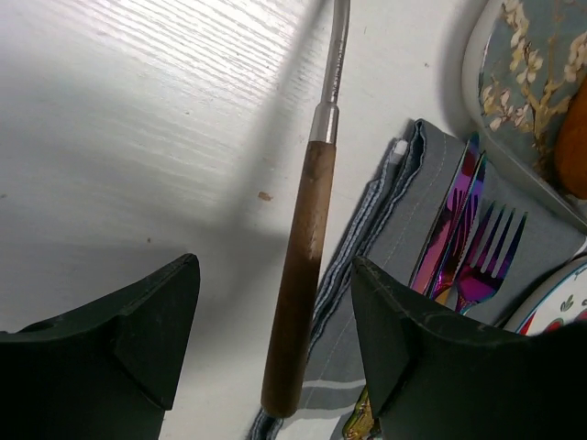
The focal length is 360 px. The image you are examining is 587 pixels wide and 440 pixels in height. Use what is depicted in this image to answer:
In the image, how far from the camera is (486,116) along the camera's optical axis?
20.0 cm

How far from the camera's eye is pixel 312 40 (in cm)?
14.3

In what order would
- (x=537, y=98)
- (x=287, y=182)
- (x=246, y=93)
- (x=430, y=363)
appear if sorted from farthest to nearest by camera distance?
(x=537, y=98), (x=287, y=182), (x=246, y=93), (x=430, y=363)

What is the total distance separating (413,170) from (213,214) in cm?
10.1

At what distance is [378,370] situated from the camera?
0.336 ft

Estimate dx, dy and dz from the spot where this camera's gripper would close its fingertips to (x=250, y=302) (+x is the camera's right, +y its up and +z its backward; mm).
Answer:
(-12, -22, -29)

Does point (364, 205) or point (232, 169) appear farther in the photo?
point (364, 205)

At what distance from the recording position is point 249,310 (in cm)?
17.9

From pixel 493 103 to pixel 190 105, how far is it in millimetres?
166

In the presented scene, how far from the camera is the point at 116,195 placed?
0.437ft

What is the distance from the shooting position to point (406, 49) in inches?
6.43

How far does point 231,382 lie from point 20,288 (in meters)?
0.111

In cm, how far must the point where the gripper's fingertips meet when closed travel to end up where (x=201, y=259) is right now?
3.3

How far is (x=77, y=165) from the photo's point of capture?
0.407 feet

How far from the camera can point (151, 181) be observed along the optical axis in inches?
5.38

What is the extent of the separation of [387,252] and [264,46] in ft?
0.399

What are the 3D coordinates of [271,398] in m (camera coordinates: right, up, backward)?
(-0.006, -0.062, -0.127)

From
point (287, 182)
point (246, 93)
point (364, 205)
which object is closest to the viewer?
point (246, 93)

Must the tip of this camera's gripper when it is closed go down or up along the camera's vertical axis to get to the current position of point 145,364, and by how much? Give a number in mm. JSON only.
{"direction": "down", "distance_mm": 21}

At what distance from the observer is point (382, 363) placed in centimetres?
9.9

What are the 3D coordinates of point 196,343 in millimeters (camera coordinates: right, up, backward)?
(-43, -58, -173)

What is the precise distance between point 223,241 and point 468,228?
0.503 feet

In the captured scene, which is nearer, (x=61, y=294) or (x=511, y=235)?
(x=61, y=294)

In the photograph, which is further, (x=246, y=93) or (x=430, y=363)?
(x=246, y=93)

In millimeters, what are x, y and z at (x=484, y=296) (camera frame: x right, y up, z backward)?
(128, -47, -230)

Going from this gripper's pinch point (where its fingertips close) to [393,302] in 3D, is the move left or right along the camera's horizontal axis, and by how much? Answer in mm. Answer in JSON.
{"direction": "right", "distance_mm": 33}

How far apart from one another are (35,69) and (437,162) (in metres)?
0.176
